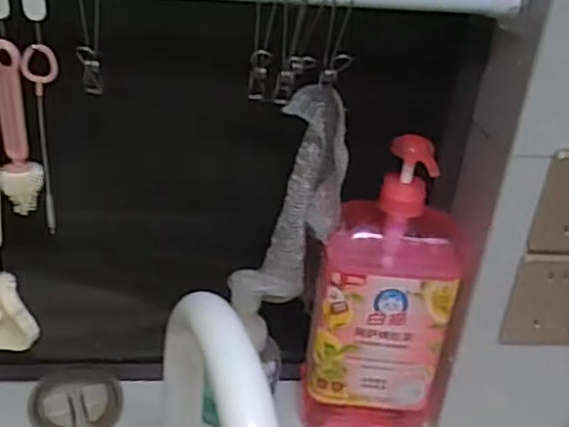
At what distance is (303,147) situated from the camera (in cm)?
56.4

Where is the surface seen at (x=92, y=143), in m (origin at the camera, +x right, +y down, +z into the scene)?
(-0.183, -0.067, 0.669)

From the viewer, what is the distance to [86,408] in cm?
64.4

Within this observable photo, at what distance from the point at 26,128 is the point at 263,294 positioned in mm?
241

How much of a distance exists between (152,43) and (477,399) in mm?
481

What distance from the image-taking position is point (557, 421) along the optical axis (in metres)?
0.696

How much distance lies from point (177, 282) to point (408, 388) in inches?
9.78

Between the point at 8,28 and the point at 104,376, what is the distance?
1.136 ft

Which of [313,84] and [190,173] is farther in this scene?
[190,173]

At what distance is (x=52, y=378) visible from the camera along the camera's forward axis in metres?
0.661

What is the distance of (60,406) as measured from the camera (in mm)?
640

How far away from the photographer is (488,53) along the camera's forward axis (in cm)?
58.6

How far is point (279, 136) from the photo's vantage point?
25.75 inches

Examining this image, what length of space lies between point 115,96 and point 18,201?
0.151 metres

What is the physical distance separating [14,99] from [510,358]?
52.2 cm

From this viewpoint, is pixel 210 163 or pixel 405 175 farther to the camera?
pixel 210 163

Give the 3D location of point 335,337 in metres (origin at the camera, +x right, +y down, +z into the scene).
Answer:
(0.044, 0.106, 0.612)

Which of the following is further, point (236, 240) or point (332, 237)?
point (236, 240)

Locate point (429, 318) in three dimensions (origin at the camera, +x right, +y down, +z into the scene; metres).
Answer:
(0.122, 0.088, 0.605)

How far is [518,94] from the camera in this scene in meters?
0.536

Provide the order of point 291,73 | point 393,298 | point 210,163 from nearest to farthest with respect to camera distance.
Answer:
point 291,73 → point 393,298 → point 210,163

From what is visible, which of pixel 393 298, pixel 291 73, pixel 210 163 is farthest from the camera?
pixel 210 163

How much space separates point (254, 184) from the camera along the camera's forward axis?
67.9cm
